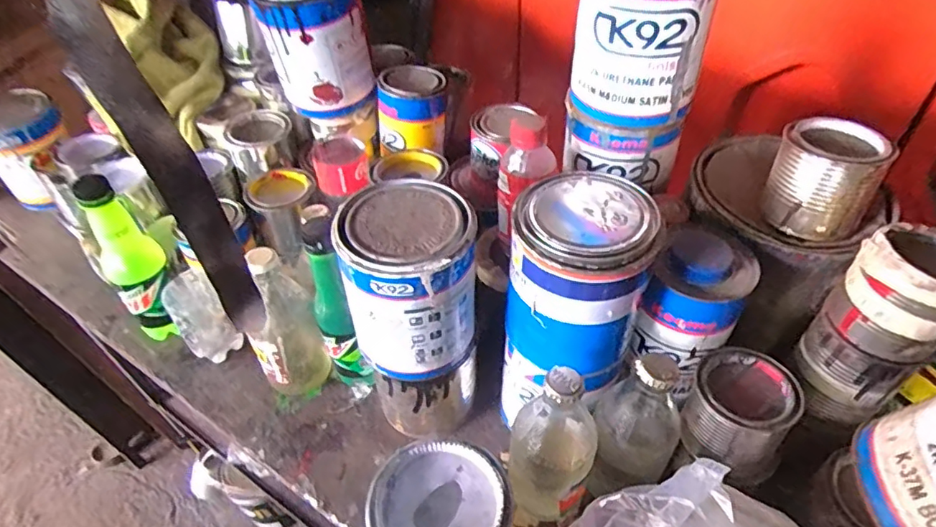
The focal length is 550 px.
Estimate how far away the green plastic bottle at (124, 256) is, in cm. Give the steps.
Endpoints: (71, 186), (178, 331)
True span ≈ 18.5 cm
Span in pixels = √((178 - 71)² + (331 - 186)²) = 180 px
Depth = focal length × true span / span in pixels = 550 × 18.5 / 180 = 56.5 cm
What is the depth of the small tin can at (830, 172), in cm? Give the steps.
Endpoints: (848, 119), (808, 240)
True span ≈ 10.0 cm
Span in pixels = √((848 - 808)² + (240 - 119)²) = 127 px
Depth = focal length × true span / span in pixels = 550 × 10.0 / 127 = 43.3 cm
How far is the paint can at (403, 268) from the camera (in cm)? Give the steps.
Endpoints: (403, 179), (403, 381)
True span ≈ 16.1 cm
Span in pixels = 381 - 179 = 202 px
Depth = focal length × true span / span in pixels = 550 × 16.1 / 202 = 43.8 cm
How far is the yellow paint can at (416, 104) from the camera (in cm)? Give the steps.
Endpoints: (411, 64), (411, 149)
True span ≈ 9.0 cm
Span in pixels = 149 - 64 = 85 px
Depth = focal length × true span / span in pixels = 550 × 9.0 / 85 = 58.2 cm
